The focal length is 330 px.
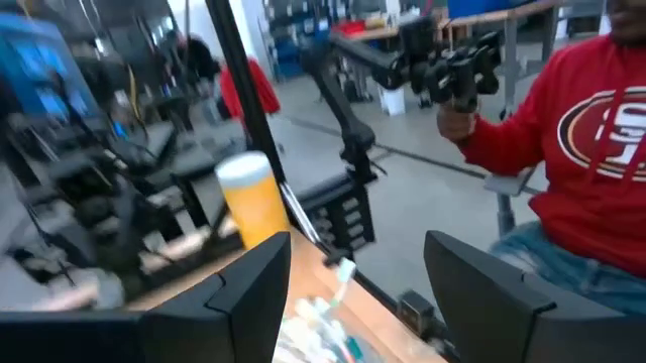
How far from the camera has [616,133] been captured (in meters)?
0.572

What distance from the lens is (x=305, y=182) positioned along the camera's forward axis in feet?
9.751

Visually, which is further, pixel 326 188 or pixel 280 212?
pixel 326 188

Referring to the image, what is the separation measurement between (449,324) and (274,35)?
20.480 feet

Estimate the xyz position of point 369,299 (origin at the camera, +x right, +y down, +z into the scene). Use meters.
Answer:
(0.074, 0.192, 0.543)

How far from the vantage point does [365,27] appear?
434.3 cm

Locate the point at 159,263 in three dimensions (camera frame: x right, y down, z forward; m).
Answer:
(-0.370, 0.176, 0.725)

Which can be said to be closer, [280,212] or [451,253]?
[451,253]

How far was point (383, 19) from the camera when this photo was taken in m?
4.196

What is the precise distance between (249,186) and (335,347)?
0.322 m

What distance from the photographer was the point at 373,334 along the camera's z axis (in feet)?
1.584

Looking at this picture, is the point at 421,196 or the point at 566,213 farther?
the point at 421,196

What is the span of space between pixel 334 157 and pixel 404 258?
1.665m

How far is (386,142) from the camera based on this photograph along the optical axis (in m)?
3.384

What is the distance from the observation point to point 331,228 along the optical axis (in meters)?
0.872

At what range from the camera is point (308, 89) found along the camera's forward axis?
6020 mm

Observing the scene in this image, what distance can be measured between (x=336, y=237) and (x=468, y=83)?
1.676 feet

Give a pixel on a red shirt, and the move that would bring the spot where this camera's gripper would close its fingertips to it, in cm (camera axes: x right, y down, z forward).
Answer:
[584, 151], offset (49.1, -8.3, 51.5)
